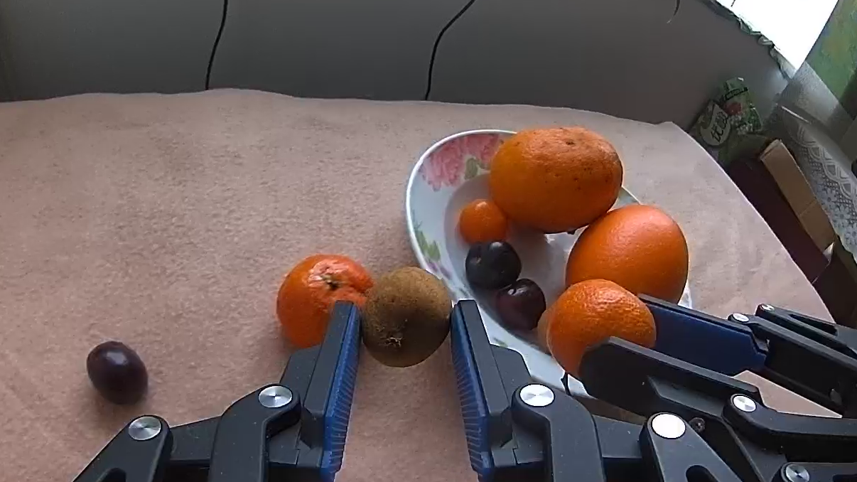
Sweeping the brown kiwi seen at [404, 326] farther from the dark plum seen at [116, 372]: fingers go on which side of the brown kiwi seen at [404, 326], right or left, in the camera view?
left
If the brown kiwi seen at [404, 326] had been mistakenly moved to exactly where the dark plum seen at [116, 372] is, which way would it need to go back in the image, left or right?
right
